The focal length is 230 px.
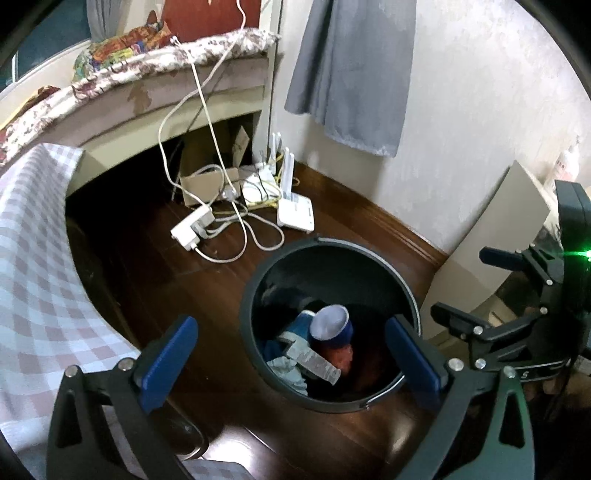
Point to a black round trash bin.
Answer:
(414,295)

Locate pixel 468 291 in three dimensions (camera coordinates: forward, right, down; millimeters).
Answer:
(312, 330, 72)

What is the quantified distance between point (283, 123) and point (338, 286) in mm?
642

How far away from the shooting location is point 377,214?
0.69 m

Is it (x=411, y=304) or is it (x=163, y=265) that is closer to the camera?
(x=411, y=304)

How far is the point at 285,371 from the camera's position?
0.36 metres

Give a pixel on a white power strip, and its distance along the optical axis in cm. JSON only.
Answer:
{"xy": [192, 227], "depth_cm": 59.2}

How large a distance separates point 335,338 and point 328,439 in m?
0.23

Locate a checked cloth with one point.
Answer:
[33, 266]

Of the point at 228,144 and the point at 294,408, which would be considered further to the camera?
the point at 228,144

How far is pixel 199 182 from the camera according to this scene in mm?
649

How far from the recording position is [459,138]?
0.38 meters

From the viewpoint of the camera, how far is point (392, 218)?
0.67 meters

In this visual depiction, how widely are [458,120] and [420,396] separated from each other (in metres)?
0.59

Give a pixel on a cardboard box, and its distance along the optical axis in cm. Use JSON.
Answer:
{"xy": [207, 185], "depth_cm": 66.1}

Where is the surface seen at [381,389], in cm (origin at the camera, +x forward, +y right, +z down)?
(20.9, 10.7, 15.8)

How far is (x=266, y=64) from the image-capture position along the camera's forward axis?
54.1cm

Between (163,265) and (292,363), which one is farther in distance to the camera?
(163,265)

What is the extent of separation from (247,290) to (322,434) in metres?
0.35

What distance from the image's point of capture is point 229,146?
32.17 inches

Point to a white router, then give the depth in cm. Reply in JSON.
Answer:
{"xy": [296, 212], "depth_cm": 67.7}

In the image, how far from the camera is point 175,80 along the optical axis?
1.255 ft

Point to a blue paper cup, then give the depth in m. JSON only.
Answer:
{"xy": [332, 325], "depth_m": 0.401}
